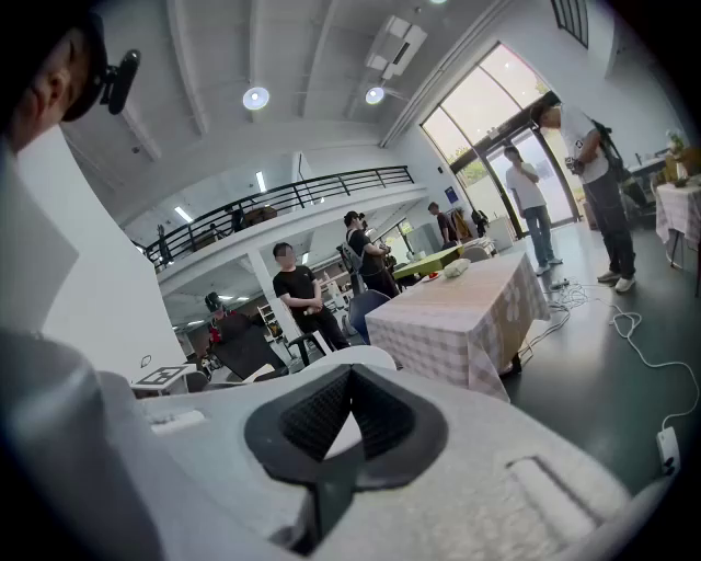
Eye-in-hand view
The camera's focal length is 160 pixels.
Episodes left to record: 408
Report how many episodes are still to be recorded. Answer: There are 408 episodes left to record.
Report the depth value at the point at (274, 237). I need it in feet. Roughly is fine. Say it as you would aloud. Answer: Ten feet
Compute the depth of the point at (395, 231) in camera coordinates. I need it in feet. Roughly is fine. Say it as you would aloud. Answer: Nineteen feet
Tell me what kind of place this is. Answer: It is a spacious indoor workspace with a high white ceiling and a railed mezzanine.
please estimate depth for the point at (352, 160)
I need it in feet. Roughly is fine. Say it as you would aloud. Answer: Fourteen feet
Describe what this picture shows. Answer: A fisheye view past a dark gripper shows several people standing and sitting around cloth-covered tables in a bright, high-ceilinged room with an upper level.
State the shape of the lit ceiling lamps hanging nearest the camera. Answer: Round
Depth of the point at (337, 132) from the viewer? I need it in feet. Roughly is fine. Say it as you would aloud. Answer: Thirteen feet
